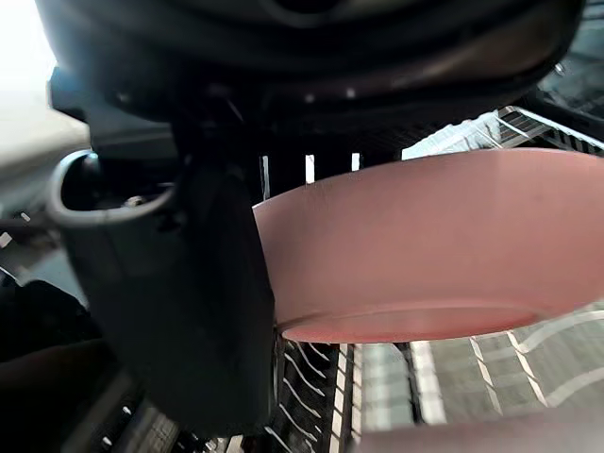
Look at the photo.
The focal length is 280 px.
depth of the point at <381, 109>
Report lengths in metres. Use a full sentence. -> Measured from the camera, the point at <381, 109> is 0.062 m away.
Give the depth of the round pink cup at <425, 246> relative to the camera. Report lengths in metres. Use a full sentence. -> The range from the camera to the round pink cup at <425, 246> is 0.081 m.
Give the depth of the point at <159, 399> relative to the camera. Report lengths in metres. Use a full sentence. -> The distance from the camera to the point at <159, 399> is 0.068 m.
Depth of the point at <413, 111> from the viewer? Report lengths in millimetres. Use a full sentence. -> From the lens, the point at <413, 111> is about 63 mm away.
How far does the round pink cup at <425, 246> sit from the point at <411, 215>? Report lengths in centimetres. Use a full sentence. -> Measured point to point, the point at <411, 215> and the round pink cup at <425, 246> are 1.0 cm apart.
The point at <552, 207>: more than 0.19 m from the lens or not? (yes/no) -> No
